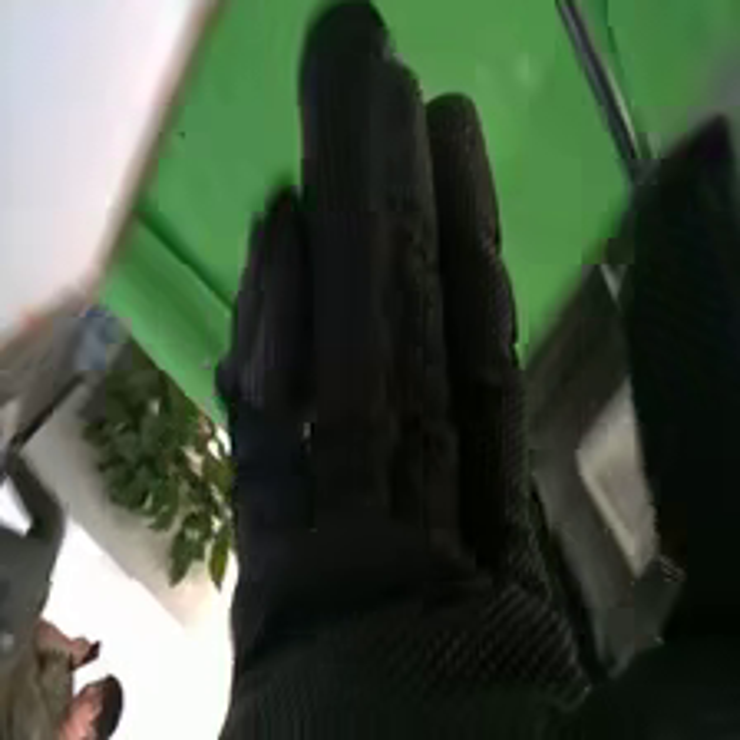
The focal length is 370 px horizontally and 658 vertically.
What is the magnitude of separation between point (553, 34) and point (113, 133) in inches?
53.19

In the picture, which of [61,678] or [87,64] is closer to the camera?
[87,64]

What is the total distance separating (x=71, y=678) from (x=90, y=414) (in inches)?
39.14

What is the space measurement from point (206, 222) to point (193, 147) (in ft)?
0.471

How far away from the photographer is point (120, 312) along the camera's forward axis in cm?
132.3

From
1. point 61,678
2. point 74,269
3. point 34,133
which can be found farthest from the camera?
point 61,678

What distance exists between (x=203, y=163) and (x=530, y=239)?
3.723ft

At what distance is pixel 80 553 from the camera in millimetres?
2507

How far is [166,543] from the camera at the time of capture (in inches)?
111.51

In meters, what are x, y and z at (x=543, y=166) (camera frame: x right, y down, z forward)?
(0.598, -0.398, 1.308)

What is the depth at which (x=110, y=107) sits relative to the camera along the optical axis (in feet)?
0.862

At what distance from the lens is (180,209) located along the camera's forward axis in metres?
1.260

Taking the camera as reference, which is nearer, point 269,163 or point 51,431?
point 269,163

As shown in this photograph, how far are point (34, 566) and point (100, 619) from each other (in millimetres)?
827

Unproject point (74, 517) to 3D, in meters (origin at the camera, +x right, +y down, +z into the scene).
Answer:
(-2.007, 0.565, 2.479)

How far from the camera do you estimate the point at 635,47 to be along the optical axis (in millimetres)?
1224

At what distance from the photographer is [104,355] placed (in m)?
2.639

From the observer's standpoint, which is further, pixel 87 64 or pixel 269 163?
pixel 269 163

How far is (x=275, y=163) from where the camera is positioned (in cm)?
124.0

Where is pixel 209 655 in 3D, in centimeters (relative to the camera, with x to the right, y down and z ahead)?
(-121.2, 120.1, 274.3)

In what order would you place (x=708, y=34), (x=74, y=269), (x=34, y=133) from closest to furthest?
(x=34, y=133) → (x=74, y=269) → (x=708, y=34)

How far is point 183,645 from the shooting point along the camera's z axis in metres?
2.697

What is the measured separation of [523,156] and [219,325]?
1.138 meters
